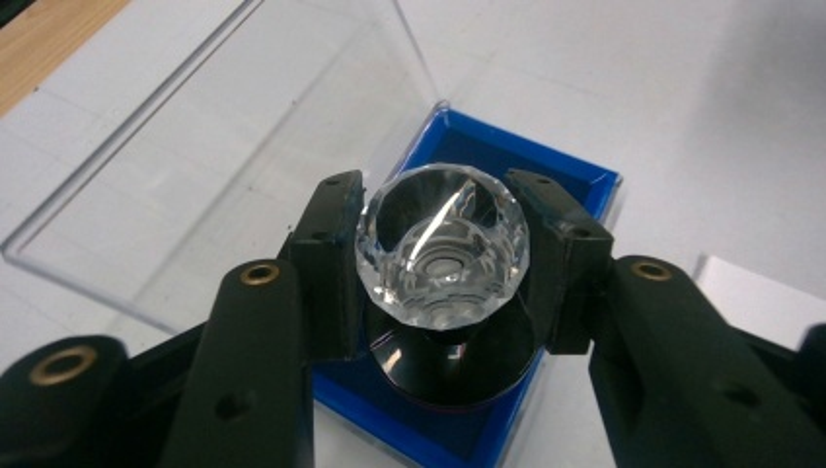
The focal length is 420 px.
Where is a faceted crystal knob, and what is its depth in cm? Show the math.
Position in the image: (449, 289)
Edges: (357, 263), (527, 229)
Size in the image = √((527 - 357)² + (263 - 229)²) = 173 px
True size ≈ 3.6 cm
Distance from the camera = focal length × true size / size in the image = 420 × 3.6 / 173 = 8.7 cm
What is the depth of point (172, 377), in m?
0.07
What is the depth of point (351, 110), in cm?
21.7
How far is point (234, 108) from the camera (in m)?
0.22
